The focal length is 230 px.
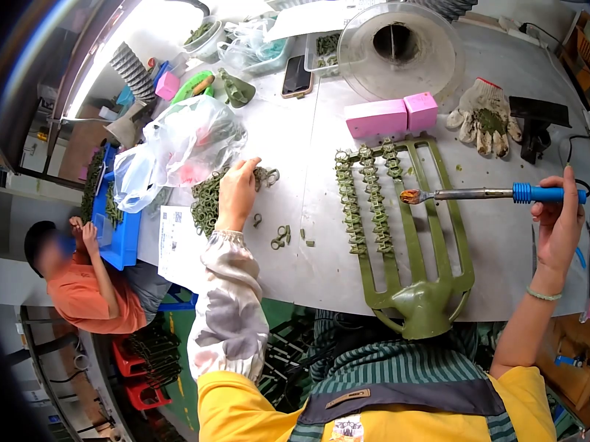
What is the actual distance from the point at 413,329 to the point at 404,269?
0.11m

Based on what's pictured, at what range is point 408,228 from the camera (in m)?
0.32

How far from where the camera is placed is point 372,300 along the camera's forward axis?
32.1 cm

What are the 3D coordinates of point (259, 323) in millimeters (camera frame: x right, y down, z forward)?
(-63, 168, 348)

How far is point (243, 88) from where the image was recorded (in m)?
0.51

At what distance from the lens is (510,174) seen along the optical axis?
276 millimetres

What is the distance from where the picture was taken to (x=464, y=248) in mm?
275

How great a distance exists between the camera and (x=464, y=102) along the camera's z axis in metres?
0.32

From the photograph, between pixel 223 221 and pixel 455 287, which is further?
pixel 223 221

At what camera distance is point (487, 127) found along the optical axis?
0.29m

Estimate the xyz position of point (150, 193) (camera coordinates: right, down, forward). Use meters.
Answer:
(-0.406, -0.081, 0.538)

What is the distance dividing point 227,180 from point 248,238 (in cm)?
14.3

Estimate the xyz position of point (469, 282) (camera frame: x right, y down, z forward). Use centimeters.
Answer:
(26.2, 9.3, 26.0)

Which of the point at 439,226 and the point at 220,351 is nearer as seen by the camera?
the point at 220,351

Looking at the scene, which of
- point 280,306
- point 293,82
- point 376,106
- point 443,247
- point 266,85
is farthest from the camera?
point 280,306

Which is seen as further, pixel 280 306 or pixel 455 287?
pixel 280 306

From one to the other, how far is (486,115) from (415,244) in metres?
0.32

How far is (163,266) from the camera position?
59.8cm

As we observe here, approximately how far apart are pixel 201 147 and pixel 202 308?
1.232ft

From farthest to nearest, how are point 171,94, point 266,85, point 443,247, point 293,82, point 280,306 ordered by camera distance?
point 280,306 → point 171,94 → point 293,82 → point 266,85 → point 443,247

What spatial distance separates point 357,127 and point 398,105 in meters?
0.09

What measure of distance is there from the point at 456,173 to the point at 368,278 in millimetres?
248

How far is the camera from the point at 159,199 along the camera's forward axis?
2.010 feet
